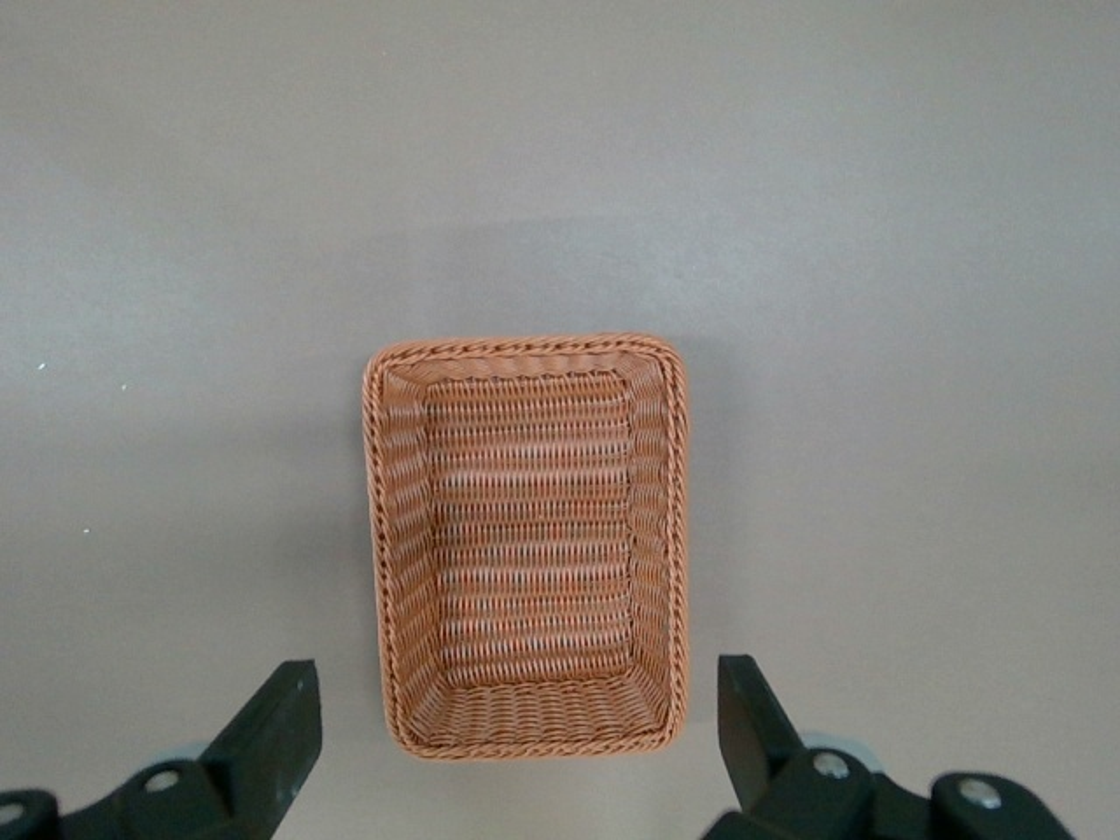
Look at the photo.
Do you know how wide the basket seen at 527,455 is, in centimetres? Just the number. 23.6
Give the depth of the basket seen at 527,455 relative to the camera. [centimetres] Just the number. 56.9
